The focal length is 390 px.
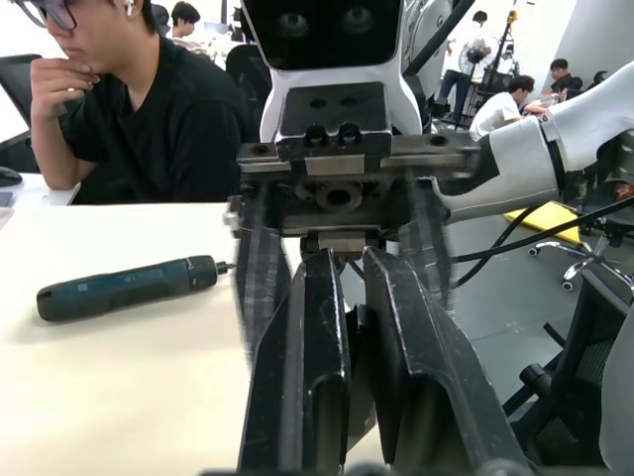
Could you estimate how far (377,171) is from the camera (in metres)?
0.126

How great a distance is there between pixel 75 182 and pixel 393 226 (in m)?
1.123

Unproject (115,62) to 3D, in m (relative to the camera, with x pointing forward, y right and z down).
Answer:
(0.781, -0.397, -0.342)

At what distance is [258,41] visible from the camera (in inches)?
4.88

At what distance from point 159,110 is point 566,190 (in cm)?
77.8

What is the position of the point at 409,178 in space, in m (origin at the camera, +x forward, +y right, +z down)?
(0.129, 0.032, -0.018)

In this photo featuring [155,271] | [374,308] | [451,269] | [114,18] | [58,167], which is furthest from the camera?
[58,167]

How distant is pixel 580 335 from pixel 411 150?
0.816m

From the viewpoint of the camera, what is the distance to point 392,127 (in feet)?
0.464

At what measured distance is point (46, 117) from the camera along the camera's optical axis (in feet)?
2.760

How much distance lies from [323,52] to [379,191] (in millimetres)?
49

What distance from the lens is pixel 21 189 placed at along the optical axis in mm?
1024

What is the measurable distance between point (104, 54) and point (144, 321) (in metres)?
0.627

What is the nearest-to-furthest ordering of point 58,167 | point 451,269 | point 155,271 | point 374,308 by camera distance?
1. point 374,308
2. point 451,269
3. point 155,271
4. point 58,167

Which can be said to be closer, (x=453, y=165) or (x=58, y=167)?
(x=453, y=165)

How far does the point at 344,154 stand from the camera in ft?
0.390

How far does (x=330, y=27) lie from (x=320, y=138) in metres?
0.035

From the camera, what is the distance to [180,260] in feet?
1.400

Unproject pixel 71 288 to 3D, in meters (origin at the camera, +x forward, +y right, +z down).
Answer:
(0.366, -0.228, 0.051)

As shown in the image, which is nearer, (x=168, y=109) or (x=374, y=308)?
(x=374, y=308)

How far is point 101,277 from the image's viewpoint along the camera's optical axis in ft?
1.254

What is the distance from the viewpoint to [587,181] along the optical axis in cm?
25.9

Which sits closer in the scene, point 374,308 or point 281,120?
point 374,308
